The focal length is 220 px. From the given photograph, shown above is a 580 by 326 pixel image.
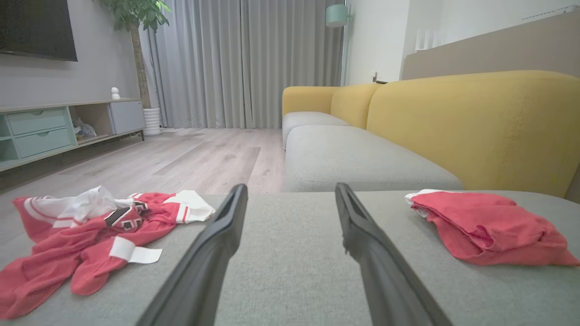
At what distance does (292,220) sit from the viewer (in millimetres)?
363

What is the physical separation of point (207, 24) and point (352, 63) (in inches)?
88.08

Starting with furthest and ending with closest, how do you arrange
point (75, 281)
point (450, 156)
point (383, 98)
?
point (383, 98) → point (450, 156) → point (75, 281)

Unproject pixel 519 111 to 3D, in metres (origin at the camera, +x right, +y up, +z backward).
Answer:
(0.657, 0.177, -0.604)

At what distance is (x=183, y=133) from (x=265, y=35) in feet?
6.353

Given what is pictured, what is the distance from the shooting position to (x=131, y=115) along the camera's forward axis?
2.424 m

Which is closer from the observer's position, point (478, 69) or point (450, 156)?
point (450, 156)

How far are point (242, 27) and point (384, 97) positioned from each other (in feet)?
9.408

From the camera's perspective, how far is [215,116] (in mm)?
3695

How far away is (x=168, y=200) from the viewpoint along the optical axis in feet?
1.340

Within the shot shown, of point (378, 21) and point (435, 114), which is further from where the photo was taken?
point (378, 21)

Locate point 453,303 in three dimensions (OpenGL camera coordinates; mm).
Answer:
(169, -136, -220)

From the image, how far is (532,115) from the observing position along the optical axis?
58.8cm

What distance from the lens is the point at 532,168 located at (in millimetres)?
625

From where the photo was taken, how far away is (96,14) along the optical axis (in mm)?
2298

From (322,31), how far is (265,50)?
3.061ft

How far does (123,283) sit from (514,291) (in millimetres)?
440

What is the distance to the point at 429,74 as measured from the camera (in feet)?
4.718

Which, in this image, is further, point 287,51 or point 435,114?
point 287,51

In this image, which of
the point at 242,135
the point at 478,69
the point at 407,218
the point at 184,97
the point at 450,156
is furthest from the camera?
the point at 184,97

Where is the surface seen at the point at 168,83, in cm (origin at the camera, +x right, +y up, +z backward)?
(-194.4, 143.8, -349.2)

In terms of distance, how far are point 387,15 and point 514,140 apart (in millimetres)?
1940

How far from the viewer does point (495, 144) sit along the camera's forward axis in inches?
26.00
